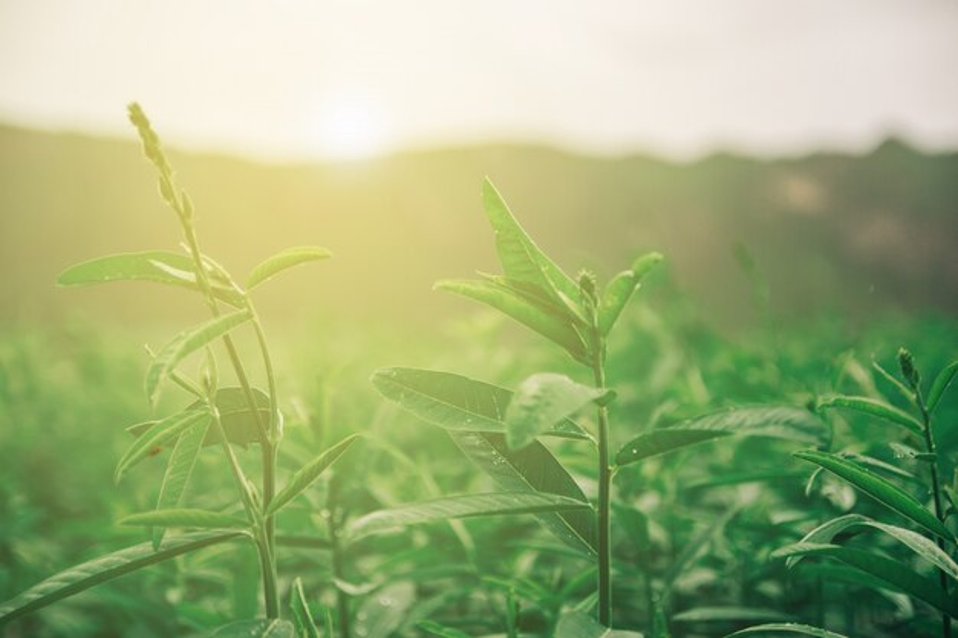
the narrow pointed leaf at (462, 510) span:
4.1 inches.
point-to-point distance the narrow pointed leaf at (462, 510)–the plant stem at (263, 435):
3.8 inches.
